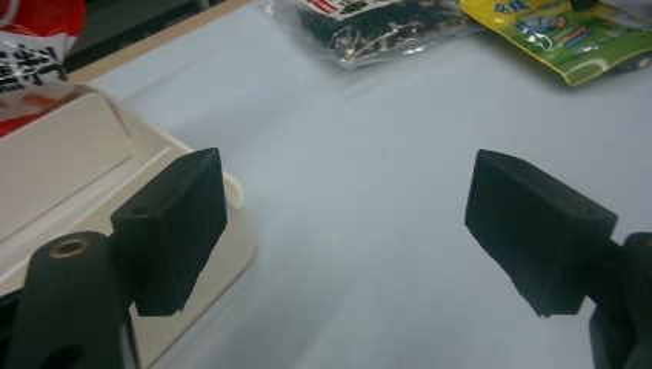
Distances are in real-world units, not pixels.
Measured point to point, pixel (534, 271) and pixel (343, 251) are 5.3 inches apart.
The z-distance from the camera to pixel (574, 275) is 2.8 inches.
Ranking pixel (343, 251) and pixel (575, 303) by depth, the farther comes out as pixel (343, 251).
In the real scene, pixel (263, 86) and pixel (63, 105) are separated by 6.5 inches, point to point.
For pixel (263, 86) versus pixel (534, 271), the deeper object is pixel (263, 86).
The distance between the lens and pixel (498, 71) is 12.5 inches.
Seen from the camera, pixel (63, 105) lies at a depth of 9.2 inches.
